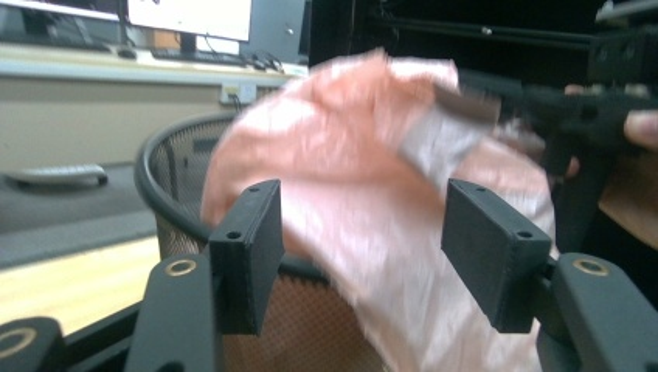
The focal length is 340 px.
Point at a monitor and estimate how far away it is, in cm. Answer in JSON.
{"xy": [213, 19], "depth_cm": 172.5}
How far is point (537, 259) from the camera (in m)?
0.07
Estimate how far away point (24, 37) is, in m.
1.35
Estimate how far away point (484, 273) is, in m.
0.08
